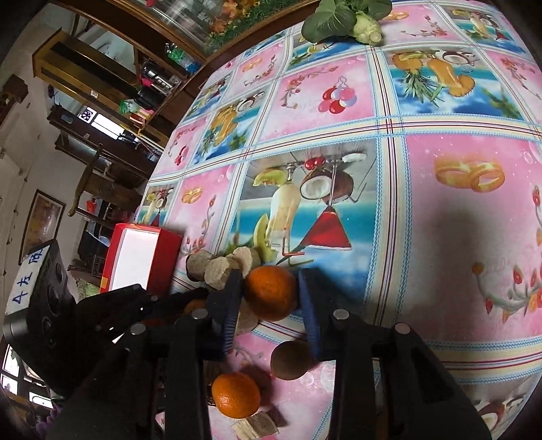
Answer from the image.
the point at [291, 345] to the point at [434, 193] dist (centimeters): 11.8
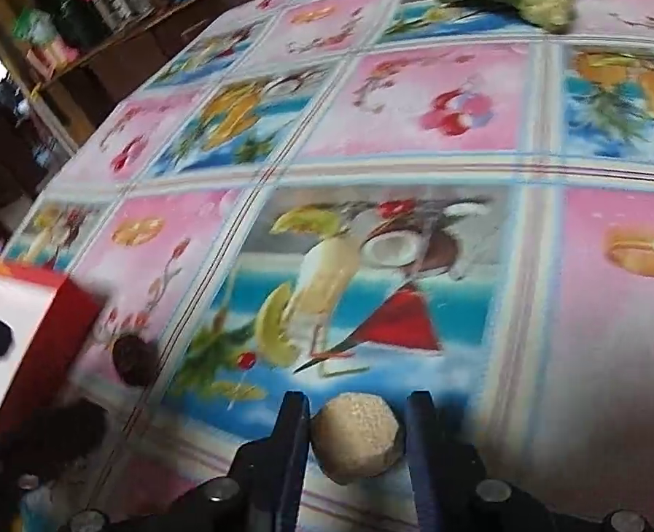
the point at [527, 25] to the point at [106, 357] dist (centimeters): 34.8
